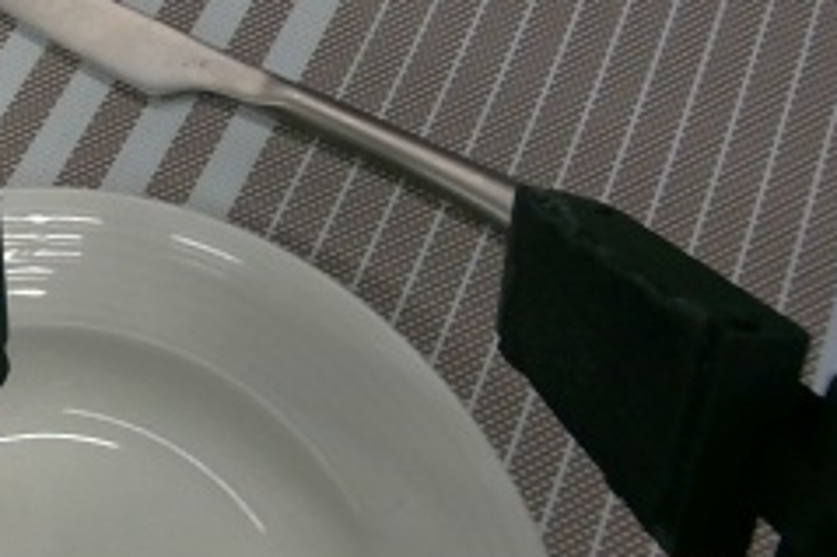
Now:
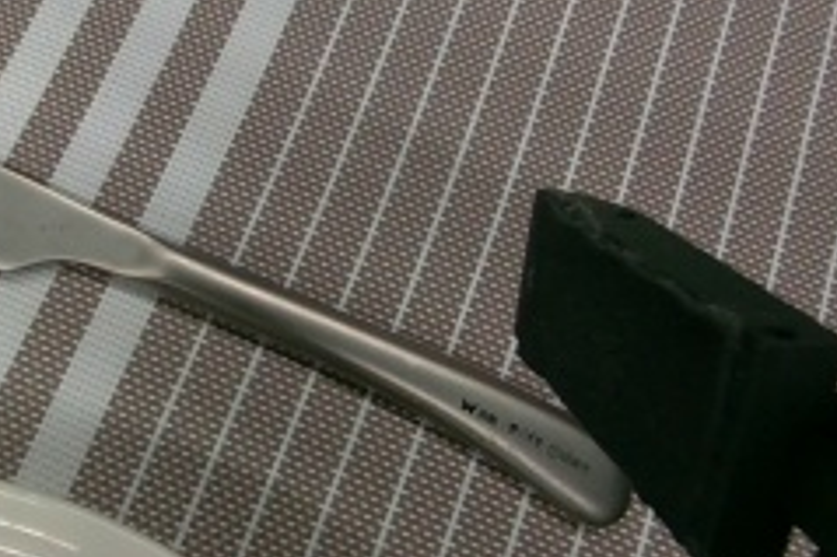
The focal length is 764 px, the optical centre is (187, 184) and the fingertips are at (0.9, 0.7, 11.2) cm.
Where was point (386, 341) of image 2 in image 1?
[460, 166]
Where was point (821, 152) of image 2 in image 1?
[822, 45]
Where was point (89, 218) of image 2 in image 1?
[221, 61]
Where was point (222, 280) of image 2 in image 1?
[327, 112]
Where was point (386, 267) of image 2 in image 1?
[458, 112]
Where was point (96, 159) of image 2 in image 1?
[226, 19]
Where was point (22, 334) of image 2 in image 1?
[166, 147]
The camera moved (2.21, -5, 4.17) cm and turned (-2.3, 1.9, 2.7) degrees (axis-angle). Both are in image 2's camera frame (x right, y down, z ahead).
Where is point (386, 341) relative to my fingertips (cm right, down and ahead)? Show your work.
Match in image 1: (460, 166)
Lens distortion: small
Corrected for the turn = (460, 166) rotated by (2.3, -1.9, -2.7) degrees = (430, 124)
Disparity in y = 124 - 341 = -217 px
Pixels from centre = 124 - 184 = -60 px
Depth = (focal length * move down - pixels from centre * move ahead) / disparity = (764 * (-5) - (-60) * 4.17) / (-217) = (-3820 - (-250.2)) / (-217) = -3569.8 / (-217) = 16.5 cm
Right of the camera = (x - centre x) * depth / focal length = (386 - 187) * 16.5 / 764 = 4.3 cm
Down from the camera = (y - centre y) * depth / focal length = (341 - 184) * 16.5 / 764 = 3.4 cm
Offset = (right, down, depth) - fingertips = (4.3, 3.4, 16.5) - (0.9, 0.7, 11.2) = (3.4, 2.7, 5.3) cm
If I closed now, would that point be between the fingertips? no
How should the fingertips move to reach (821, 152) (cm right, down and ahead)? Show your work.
Match in image 1: (822, 45)
Lens distortion: small
Corrected for the turn = (822, 45) rotated by (2.3, -1.9, -2.7) degrees = (778, -12)
Disparity in y = -12 - 152 = -164 px
Pixels from centre = -12 - 184 = -196 px
Depth = (focal length * move down - pixels from centre * move ahead) / disparity = (764 * (-5) - (-196) * 4.17) / (-164) = (-3820 - (-817.32)) / (-164) = -3002.68 / (-164) = 18.3 cm
Right of the camera ~ 15.4 cm
Down from the camera ~ -0.8 cm
Offset = (right, down, depth) - fingertips = (15.4, -0.8, 18.3) - (0.9, 0.7, 11.2) = (14.5, -1.5, 7.1) cm
If I closed now, would that point be between the fingertips? no
